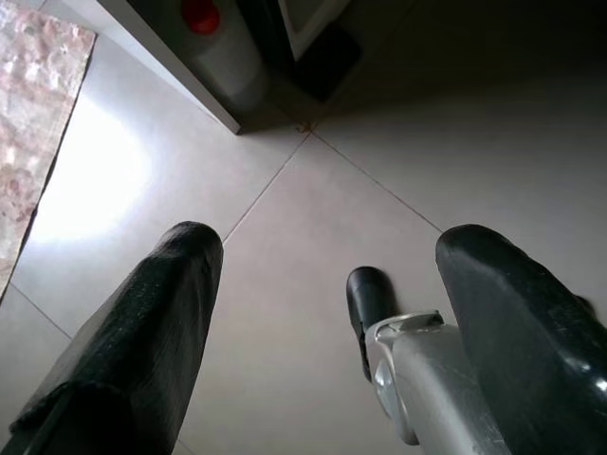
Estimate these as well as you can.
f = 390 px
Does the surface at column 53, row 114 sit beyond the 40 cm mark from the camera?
yes

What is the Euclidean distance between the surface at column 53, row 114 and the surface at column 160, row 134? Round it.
about 23 cm

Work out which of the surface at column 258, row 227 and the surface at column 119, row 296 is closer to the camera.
the surface at column 119, row 296

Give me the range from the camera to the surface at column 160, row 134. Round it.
about 72 cm

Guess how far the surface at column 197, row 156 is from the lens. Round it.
about 71 cm

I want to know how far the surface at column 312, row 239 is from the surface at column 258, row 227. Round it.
about 10 cm

